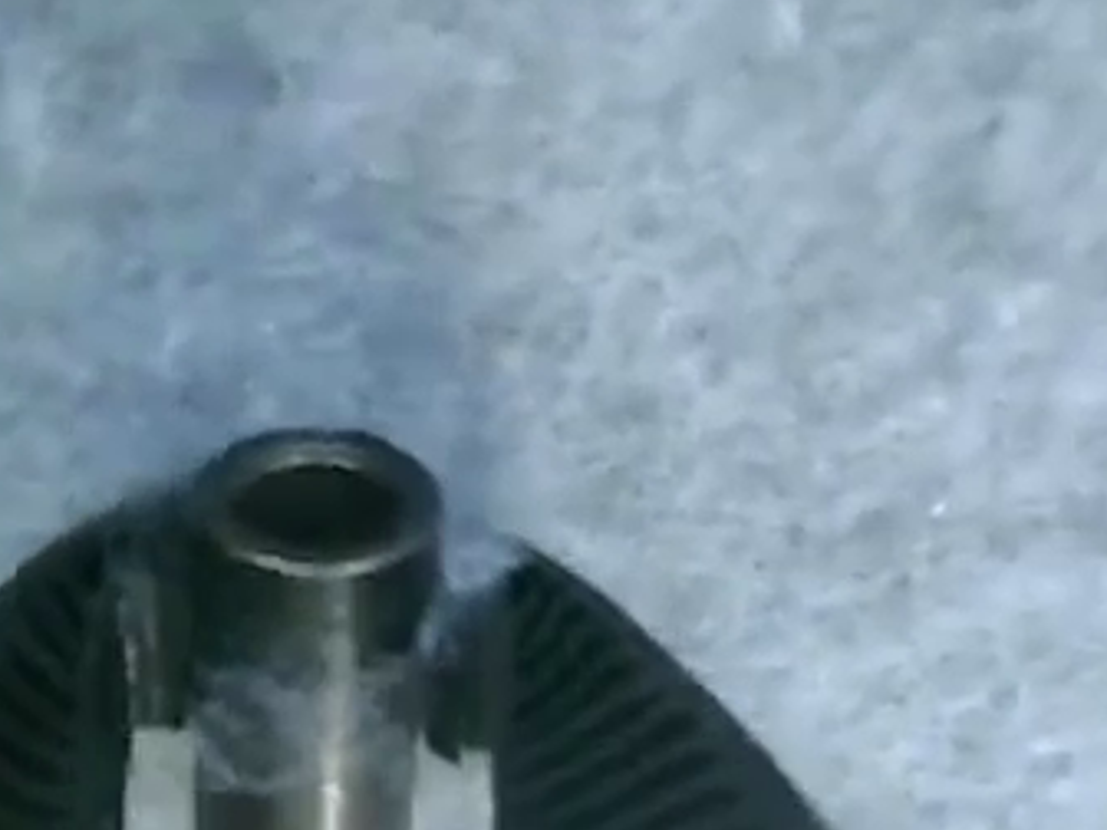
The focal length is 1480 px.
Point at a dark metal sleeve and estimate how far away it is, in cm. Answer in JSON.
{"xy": [311, 709], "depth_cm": 10.9}
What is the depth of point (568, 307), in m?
0.113
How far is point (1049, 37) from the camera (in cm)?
10.2
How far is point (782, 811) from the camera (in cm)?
9.1
